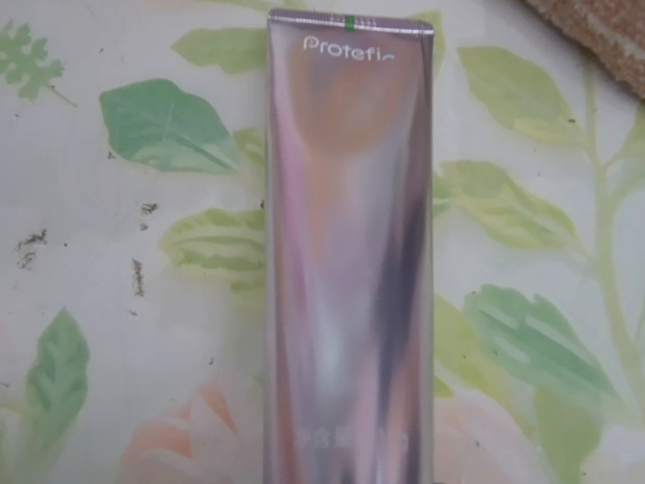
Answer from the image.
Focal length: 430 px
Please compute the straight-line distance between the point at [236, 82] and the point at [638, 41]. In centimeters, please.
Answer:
12.9
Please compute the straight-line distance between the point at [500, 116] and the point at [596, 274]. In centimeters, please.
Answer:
5.6
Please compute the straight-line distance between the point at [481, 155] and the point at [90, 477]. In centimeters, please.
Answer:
14.4
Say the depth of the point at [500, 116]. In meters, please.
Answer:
0.139
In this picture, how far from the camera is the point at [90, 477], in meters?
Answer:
0.118
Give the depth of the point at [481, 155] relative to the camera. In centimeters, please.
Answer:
13.6
